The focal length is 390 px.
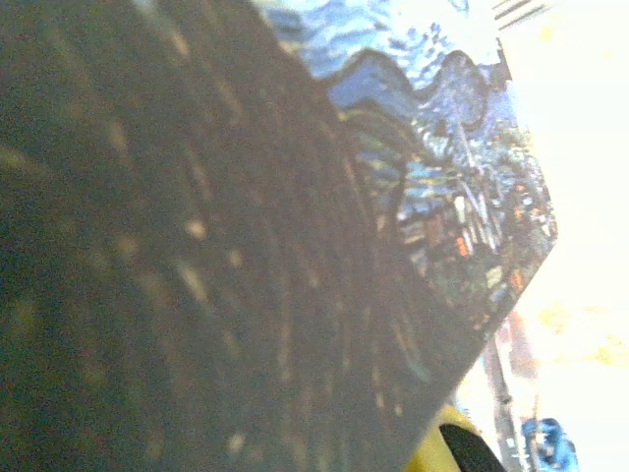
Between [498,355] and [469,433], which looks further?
[498,355]

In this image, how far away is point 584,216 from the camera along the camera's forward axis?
576mm

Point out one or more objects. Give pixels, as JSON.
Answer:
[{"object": "tin", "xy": [423, 147]}]

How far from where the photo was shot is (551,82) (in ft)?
1.97

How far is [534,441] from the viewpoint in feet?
1.37

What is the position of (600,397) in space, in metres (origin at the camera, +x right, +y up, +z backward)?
(0.426, -0.236, -0.562)

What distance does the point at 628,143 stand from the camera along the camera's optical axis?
548mm

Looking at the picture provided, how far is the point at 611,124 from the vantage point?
559mm

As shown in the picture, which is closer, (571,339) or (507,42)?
(571,339)

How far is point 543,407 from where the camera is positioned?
1.768 ft

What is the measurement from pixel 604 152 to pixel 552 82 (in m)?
0.14

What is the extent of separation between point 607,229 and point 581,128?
0.515 feet

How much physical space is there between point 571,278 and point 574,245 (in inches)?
2.01

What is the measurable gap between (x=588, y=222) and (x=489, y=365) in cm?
36.3

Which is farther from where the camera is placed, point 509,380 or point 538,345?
point 538,345

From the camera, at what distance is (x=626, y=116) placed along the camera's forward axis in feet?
1.80

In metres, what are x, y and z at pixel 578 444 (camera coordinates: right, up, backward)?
(0.403, -0.312, -0.575)

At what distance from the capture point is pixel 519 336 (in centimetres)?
54.6
